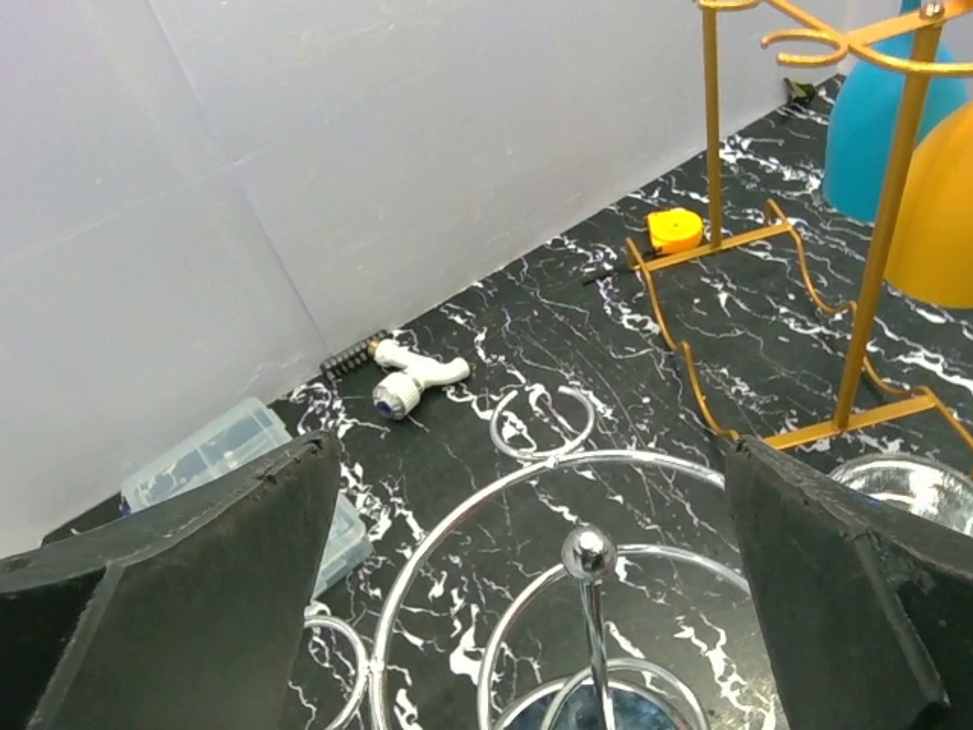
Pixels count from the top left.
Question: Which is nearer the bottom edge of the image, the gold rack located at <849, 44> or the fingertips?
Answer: The fingertips

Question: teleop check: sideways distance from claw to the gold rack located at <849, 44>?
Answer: Right: 13 centimetres

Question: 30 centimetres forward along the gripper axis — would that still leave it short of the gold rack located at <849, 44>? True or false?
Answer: False

